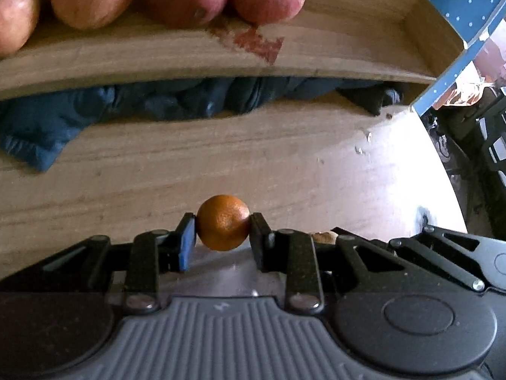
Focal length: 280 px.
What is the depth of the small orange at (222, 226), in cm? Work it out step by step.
Physical size ≈ 2.9 cm
Edge pixels: (222, 195), (222, 251)
Size in pixels = 251 − 195 = 56 px
Distance = focal length × physical size ÷ size in pixels = 280 × 2.9 ÷ 56 = 14.5 cm
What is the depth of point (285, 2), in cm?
19.2
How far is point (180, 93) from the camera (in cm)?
22.2
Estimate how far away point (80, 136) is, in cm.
21.1
